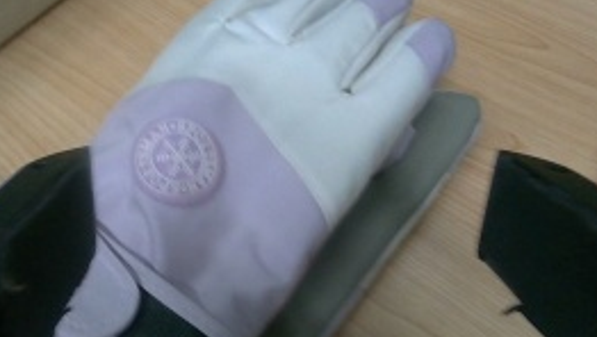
Please tell me the depth of the point at 48,203 as seen from the camera. Tell me briefly.

Roughly 71 millimeters.

Pick the nearer of the point at 53,256 and the point at 297,110. Answer in a sentence.

The point at 53,256 is in front.

Find the real distance, not the image one, between the point at 297,110 and the point at 48,203. Tell me briefly.

About 108 millimeters apart.

What's the range from the camera to the point at 411,185? Tell me briefly.

About 212 millimeters.

Could you tell me how far apart the point at 411,185 and the point at 504,160 really are? Tell me briefly.

Close to 123 millimeters.

Between the point at 53,256 and the point at 267,331, how far is it? Tell me briefly.

About 119 millimeters apart.

What depth would a depth sensor at the camera report for the point at 504,160? Answer in a sentence.

That's 90 millimeters.

Where along the depth axis is the point at 146,240, counting from the camera? Answer in a sentence.

Its depth is about 145 millimeters.

